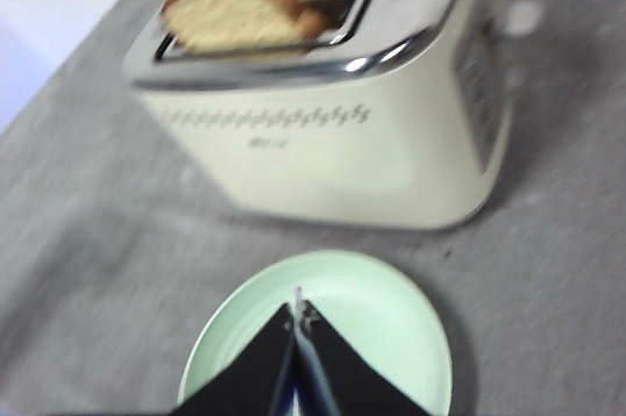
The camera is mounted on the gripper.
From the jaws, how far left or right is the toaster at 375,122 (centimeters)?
4.6 centimeters to the right

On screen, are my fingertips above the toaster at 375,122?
no

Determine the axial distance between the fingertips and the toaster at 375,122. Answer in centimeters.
around 19.5 centimeters

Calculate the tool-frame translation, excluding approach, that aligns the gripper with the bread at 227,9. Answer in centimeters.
4.3 centimeters to the left; 7.3 centimeters up

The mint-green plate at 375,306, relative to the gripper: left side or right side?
right

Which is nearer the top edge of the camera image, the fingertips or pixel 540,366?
the fingertips

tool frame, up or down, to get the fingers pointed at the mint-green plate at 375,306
down

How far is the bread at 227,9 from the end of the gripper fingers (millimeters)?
around 246 millimeters

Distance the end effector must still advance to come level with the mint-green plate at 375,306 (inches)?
around 9.0 inches

